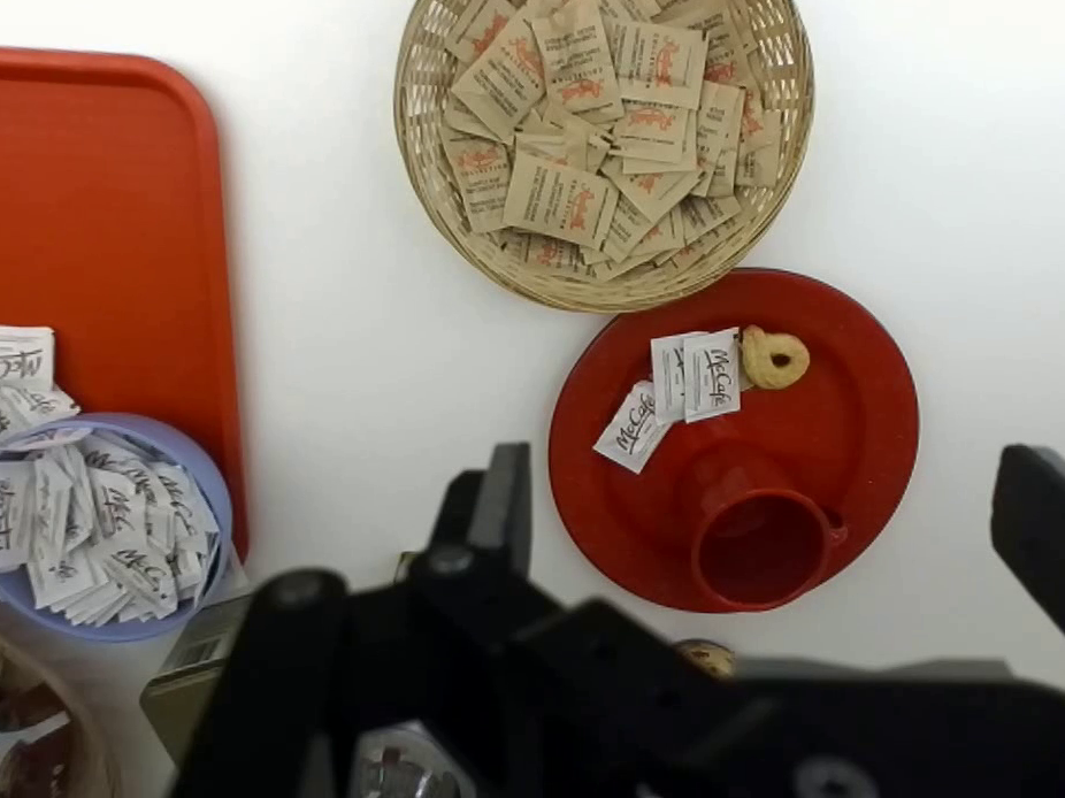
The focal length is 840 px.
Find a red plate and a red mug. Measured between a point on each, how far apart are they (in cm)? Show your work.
Red plate: at (864, 430), depth ≈ 62.0 cm
Red mug: at (760, 551), depth ≈ 61.7 cm
Difference in the image plane ≈ 11.7 cm
Depth difference = 62.0 − 61.7 = 0.3 cm
Distance = √(difference in the image plane² + depth difference²) = √(11.7² + 0.3²) = 11.7 cm
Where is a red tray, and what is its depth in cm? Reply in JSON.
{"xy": [94, 201], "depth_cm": 52.8}
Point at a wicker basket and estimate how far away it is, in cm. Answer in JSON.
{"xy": [415, 121], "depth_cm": 48.0}
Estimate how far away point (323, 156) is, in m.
0.531
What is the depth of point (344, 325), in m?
0.568
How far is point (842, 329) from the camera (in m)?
0.592
